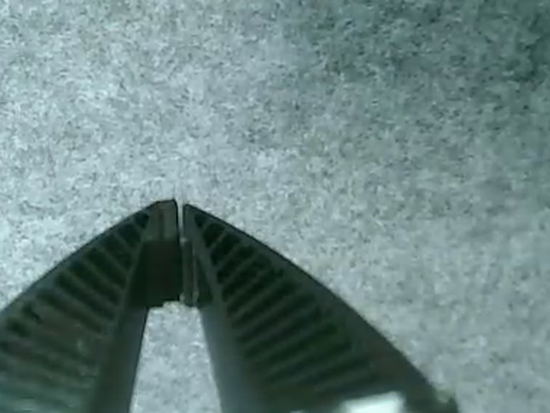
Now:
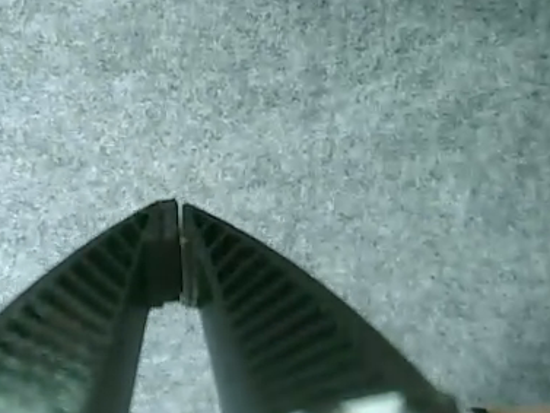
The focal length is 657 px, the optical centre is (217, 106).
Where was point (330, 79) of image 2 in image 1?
[514, 196]
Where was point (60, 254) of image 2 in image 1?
hidden
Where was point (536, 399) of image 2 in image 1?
out of view
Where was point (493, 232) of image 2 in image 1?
out of view
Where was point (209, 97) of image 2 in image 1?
[365, 191]
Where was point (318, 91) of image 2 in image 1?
[497, 207]
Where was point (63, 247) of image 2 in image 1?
hidden
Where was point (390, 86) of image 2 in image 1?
out of view
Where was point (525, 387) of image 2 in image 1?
out of view
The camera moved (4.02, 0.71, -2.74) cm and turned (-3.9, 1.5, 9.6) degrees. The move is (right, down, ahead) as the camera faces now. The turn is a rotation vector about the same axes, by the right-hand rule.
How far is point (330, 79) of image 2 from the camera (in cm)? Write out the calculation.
In image 1: (514, 196)
Lens distortion: small
With the camera's turn undone = (514, 196) rotated by (3.9, -1.5, -9.6) degrees = (499, 102)
Disparity in x = 499 − 330 = 169 px
Pixels from centre = 499 − 217 = 282 px
Depth = (focal length × move right − pixels from centre × move ahead) ÷ disparity = (657 × 4.02 − 282 × (-2.74)) ÷ 169 = (2641.14 − (-772.68)) ÷ 169 = 3413.82 ÷ 169 = 20.2 cm
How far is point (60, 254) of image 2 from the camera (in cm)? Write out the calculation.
In image 1: hidden, so can't triangulate
Depth ≈ 22.8 cm
